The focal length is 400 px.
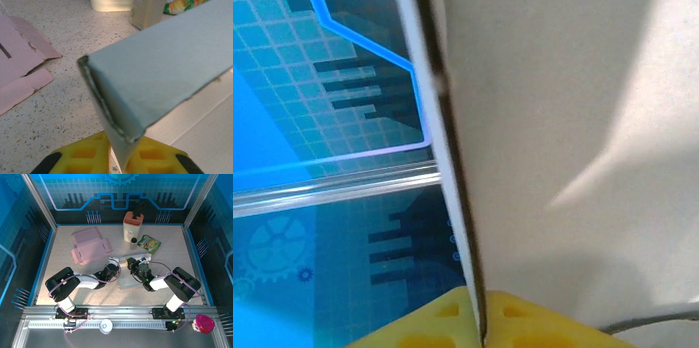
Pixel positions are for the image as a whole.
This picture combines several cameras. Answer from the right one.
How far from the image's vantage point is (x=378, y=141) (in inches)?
30.80

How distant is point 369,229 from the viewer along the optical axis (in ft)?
2.714

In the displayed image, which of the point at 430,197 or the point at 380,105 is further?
the point at 430,197

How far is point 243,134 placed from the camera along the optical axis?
709 mm

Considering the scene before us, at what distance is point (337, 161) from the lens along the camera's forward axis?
0.821 m

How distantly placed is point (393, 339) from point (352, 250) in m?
0.775

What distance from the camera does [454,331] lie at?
73 millimetres

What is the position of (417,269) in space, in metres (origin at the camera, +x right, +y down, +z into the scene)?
(-0.093, 0.185, 0.781)

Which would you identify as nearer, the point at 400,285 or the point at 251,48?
the point at 251,48

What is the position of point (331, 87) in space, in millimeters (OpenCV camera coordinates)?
(-216, -141, 647)

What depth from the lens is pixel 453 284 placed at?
2.504 ft

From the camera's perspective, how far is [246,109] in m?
0.659

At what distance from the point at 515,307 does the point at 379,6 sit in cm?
53.4

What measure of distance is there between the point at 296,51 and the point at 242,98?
13.8 cm

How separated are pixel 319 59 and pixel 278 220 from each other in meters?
0.405

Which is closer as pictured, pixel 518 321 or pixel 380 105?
pixel 518 321

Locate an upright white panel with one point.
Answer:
[612, 102]

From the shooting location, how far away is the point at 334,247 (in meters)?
0.812
